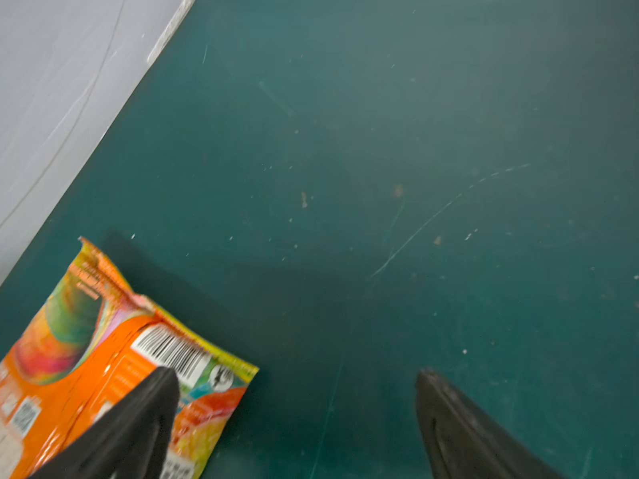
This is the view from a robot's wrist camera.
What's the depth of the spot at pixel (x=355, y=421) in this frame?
13.1 cm
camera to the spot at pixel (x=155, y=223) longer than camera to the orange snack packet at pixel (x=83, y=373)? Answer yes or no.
Yes
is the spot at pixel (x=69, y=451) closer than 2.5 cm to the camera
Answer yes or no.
No
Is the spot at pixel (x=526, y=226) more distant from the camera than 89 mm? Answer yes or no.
Yes
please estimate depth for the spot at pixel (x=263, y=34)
25.8 cm
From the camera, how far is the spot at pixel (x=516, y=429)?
12.8 cm
